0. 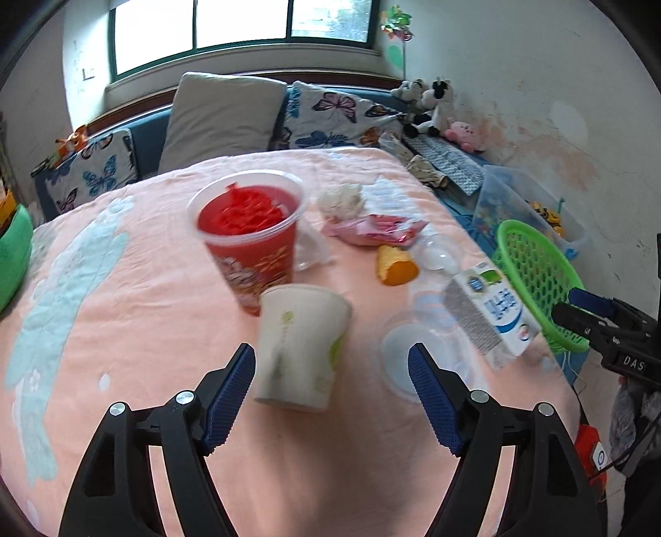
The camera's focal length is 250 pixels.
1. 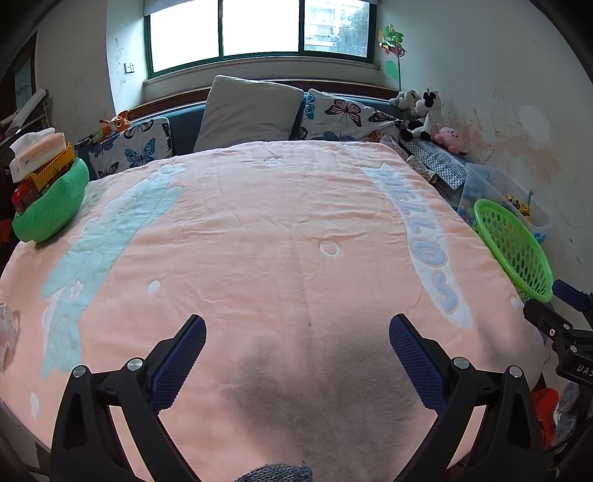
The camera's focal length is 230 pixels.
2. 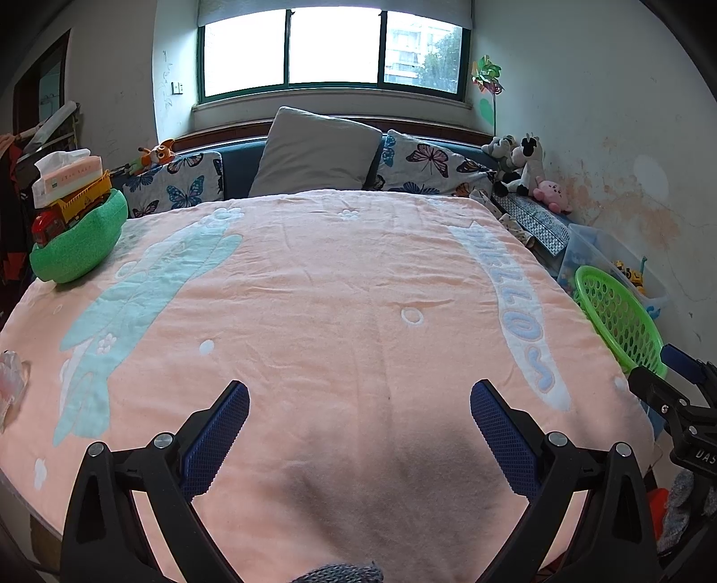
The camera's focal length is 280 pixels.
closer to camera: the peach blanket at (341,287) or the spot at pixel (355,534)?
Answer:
spot at pixel (355,534)
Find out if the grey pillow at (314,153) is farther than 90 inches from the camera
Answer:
No
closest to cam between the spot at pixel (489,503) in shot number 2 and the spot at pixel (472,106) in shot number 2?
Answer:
spot at pixel (489,503) in shot number 2
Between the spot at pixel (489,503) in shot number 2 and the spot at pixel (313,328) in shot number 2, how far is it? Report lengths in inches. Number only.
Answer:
9.1
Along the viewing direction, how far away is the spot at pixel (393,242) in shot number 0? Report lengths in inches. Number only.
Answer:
11.1
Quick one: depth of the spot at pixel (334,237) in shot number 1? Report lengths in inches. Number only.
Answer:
11.6
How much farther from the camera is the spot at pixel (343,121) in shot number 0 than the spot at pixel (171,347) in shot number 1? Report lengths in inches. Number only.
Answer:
35.7
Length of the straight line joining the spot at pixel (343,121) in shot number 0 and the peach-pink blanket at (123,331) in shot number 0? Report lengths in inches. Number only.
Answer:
44.7
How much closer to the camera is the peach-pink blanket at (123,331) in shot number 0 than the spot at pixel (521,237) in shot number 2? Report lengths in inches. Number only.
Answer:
32.8
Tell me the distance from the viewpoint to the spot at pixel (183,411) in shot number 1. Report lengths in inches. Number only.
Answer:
5.6
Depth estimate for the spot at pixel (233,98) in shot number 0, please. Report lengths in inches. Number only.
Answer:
31.6
